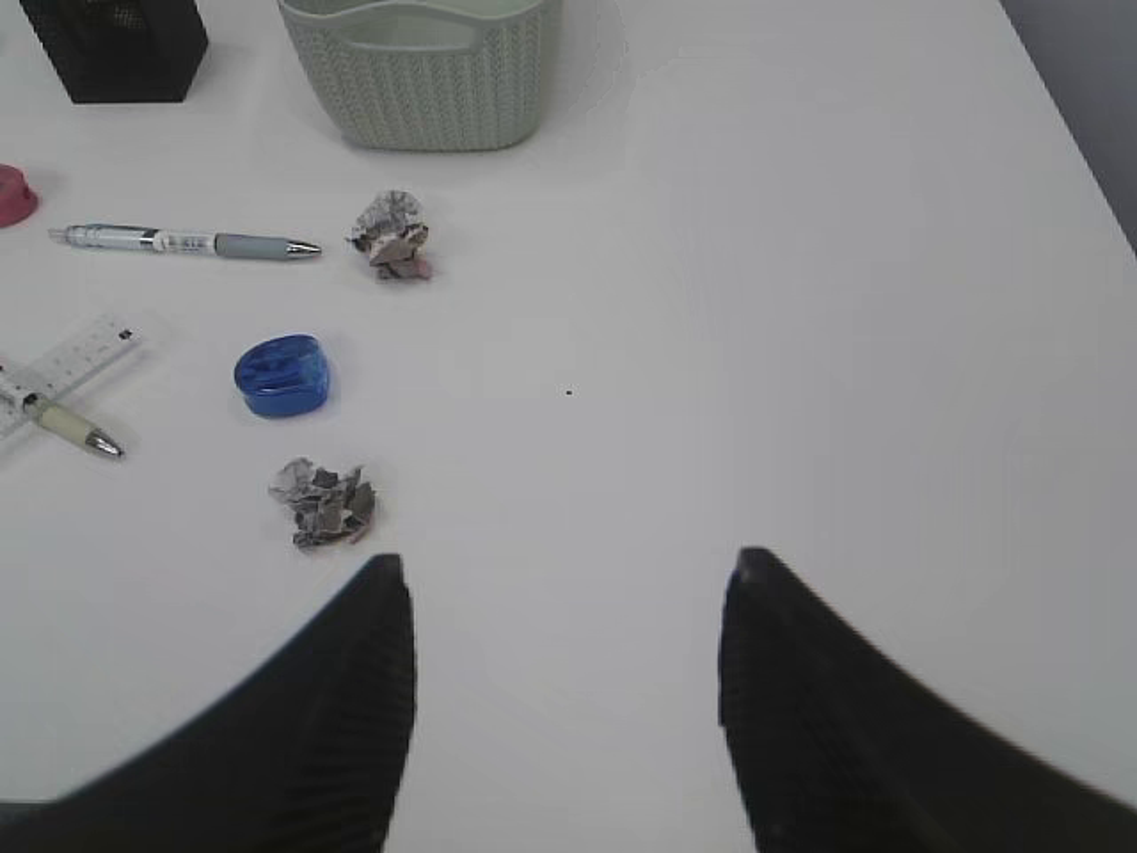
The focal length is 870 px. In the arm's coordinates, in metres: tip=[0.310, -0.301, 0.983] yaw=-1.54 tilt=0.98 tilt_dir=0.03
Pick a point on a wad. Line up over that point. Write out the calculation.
Wad: at (324, 503)
Going straight down, the gripper lands at: (553, 800)
Error right in the picture ~ -0.094 m
Error up in the picture ~ 0.112 m
Picture right, in the arm's axes = (cos(yaw), sin(yaw)) = (cos(-1.54), sin(-1.54)) = (0.031, -1.000)
Picture up, in the arm's axes = (-sin(yaw), cos(yaw)) = (1.000, 0.031)
Move = error right * picture right + error up * picture up = -0.094 * (0.031, -1.000) + 0.112 * (1.000, 0.031) = (0.109, 0.097) m
Target = tip + move = (0.310, -0.301) + (0.109, 0.097) = (0.419, -0.204) m
Length of the move = sqrt(0.109**2 + 0.097**2) = 0.146 m
Lined up before moving (within 0.02 m)? 0.146 >= 0.02, so no
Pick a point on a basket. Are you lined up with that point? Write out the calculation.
Basket: at (423, 68)
Going straight down, the gripper lands at: (553, 800)
Error right in the picture ~ -0.067 m
Error up in the picture ~ 0.353 m
Picture right, in the arm's axes = (cos(yaw), sin(yaw)) = (cos(-1.54), sin(-1.54)) = (0.031, -1.000)
Picture up, in the arm's axes = (-sin(yaw), cos(yaw)) = (1.000, 0.031)
Move = error right * picture right + error up * picture up = -0.067 * (0.031, -1.000) + 0.353 * (1.000, 0.031) = (0.351, 0.078) m
Target = tip + move = (0.310, -0.301) + (0.351, 0.078) = (0.661, -0.223) m
Length of the move = sqrt(0.351**2 + 0.078**2) = 0.360 m
Lined up (within 0.02 m)? 0.360 >= 0.02, so no
